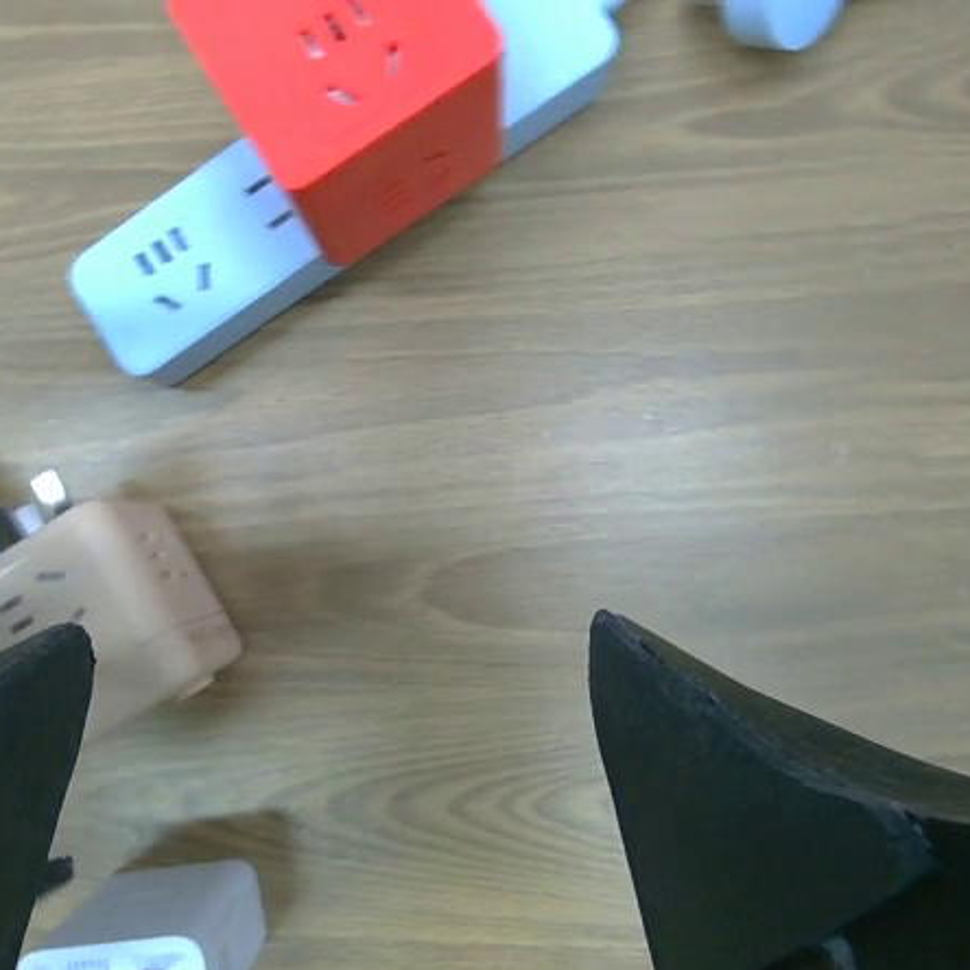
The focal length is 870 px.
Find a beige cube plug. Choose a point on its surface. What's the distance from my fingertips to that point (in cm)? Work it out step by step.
Where the fingertips would meet: at (336, 642), depth ≈ 14.9 cm
Beige cube plug: at (108, 566), depth ≈ 23.0 cm
Forward = object depth - fingertip depth = 23.0 - 14.9 = 8.1 cm
Right of the fingertips ≈ -6.4 cm
Down from the fingertips ≈ -1.0 cm
Distance = √(forward² + right² + down²) = √(8.1² + (-6.4)² + (-1.0)²) = 10.4 cm
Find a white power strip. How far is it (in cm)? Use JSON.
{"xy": [219, 256], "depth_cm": 25.7}
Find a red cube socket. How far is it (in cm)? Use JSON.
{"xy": [365, 99], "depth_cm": 19.3}
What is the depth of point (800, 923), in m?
0.077
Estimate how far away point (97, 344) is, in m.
0.290
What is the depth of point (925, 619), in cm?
25.8
